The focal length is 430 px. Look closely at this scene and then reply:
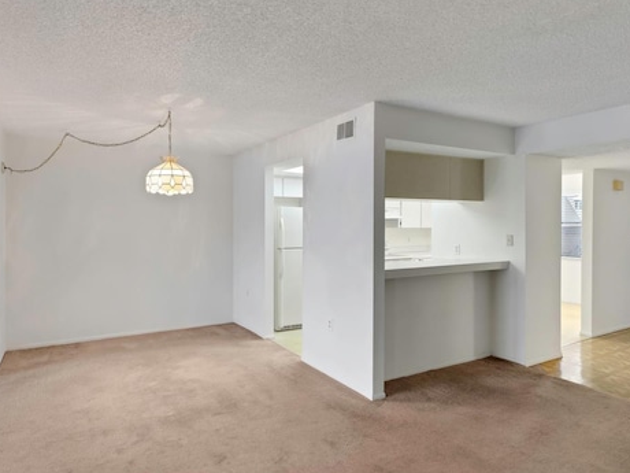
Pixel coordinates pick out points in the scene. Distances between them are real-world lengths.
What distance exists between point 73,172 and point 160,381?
2.88 m

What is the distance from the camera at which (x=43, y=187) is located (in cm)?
499

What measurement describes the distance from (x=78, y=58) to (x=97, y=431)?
2.47 metres

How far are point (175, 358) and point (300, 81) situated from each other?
3.20 meters

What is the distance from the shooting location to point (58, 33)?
2213 mm

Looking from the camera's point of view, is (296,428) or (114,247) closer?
(296,428)

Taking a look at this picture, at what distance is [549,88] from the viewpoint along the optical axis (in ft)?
10.6

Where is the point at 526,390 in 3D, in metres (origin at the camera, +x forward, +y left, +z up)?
(3.85, -1.82, -1.32)

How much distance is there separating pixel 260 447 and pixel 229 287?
362 centimetres

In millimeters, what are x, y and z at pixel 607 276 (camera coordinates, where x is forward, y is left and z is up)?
(5889, -3845, -520)

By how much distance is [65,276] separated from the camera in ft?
16.9

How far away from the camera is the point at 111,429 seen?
9.89 feet

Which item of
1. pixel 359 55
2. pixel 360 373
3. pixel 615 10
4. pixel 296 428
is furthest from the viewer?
pixel 360 373

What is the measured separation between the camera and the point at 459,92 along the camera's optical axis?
333cm

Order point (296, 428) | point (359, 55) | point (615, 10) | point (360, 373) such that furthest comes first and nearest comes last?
1. point (360, 373)
2. point (296, 428)
3. point (359, 55)
4. point (615, 10)

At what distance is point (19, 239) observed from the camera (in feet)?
16.0

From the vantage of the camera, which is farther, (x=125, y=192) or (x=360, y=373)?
(x=125, y=192)

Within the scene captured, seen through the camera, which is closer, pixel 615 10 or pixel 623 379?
pixel 615 10

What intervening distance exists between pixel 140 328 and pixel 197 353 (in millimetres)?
1256

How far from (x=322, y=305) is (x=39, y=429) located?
2.49 metres

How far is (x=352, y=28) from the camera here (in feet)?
7.26

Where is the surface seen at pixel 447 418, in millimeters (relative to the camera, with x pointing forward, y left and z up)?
(3265, -968, -1341)

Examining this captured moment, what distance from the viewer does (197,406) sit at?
3.43 metres
